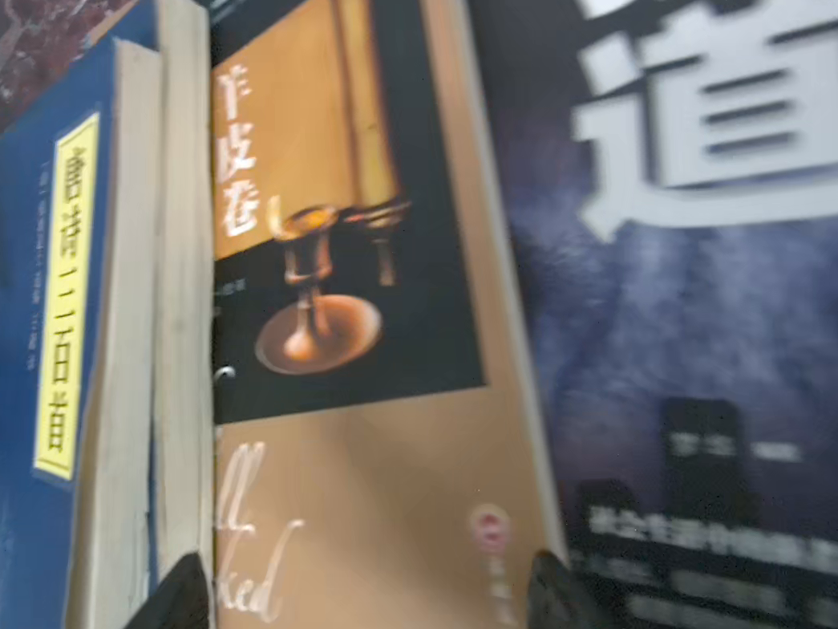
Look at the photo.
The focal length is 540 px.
In the image, going from the dark book @ <775, 216> to the tan book @ <357, 532>, is the direction up or down?
Down.
Is the dark book @ <775, 216> located left of the jaws in this frame?
No.
In terms of the image's left and right, which way does the dark book @ <775, 216> go to reach the tan book @ <357, 532>?
Left.
Moving 50 millimeters along the pointing direction, do the gripper's fingertips overshoot the dark book @ <775, 216>?
Yes.
